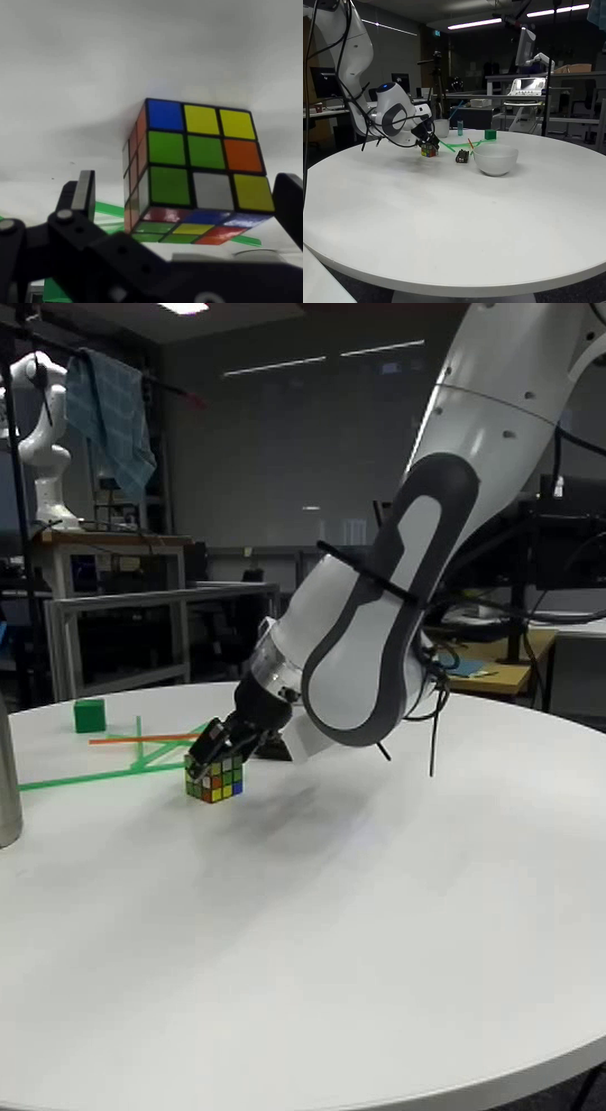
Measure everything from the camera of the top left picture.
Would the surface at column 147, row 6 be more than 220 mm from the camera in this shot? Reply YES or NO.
NO
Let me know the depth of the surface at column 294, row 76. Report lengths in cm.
About 14.7 cm from the camera.
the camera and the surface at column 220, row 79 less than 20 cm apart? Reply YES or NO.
YES
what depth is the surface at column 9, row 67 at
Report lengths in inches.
Approximately 4.9 in.
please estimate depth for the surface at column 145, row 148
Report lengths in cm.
Roughly 13.8 cm from the viewpoint.
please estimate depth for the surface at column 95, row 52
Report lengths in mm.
Approximately 123 mm.
